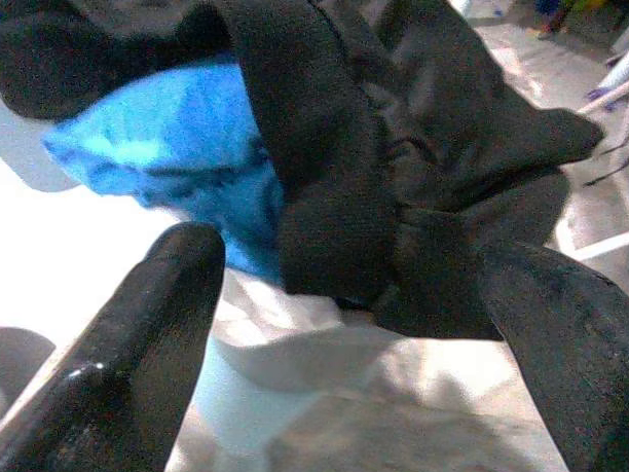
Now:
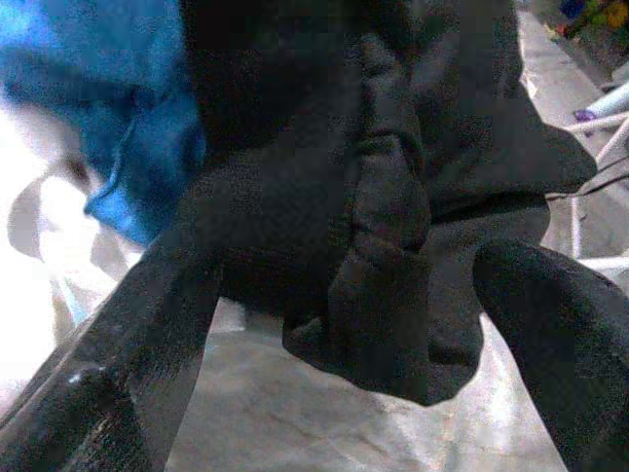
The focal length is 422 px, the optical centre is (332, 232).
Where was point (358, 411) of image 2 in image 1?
[469, 440]
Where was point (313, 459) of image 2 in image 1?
out of view
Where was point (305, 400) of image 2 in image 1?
[413, 440]
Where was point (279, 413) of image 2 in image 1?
[391, 460]
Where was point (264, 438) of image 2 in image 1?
out of view
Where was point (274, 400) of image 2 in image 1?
[383, 447]
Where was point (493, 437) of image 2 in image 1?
hidden
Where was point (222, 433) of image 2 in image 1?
out of view
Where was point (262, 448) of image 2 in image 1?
out of view
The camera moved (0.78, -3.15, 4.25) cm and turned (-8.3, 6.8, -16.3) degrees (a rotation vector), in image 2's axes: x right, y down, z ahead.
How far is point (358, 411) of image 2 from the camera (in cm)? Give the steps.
In image 1: (469, 440)
Lens distortion: small
Corrected for the turn = (469, 440) rotated by (8.3, -6.8, 16.3) degrees = (360, 386)
Parallax in y = 386 - 411 = -25 px
Pixels from centre = 386 - 232 = 154 px
Depth = (focal length × move down - pixels from centre × move ahead) / parallax = (422 × (-3.15) - 154 × 4.25) / (-25) = (-1329.3 - 654.5) / (-25) = -1983.8 / (-25) = 79.4 cm
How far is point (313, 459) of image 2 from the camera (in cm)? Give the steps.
In image 1: out of view, so can't triangulate
Depth by eye ≈ 74.0 cm
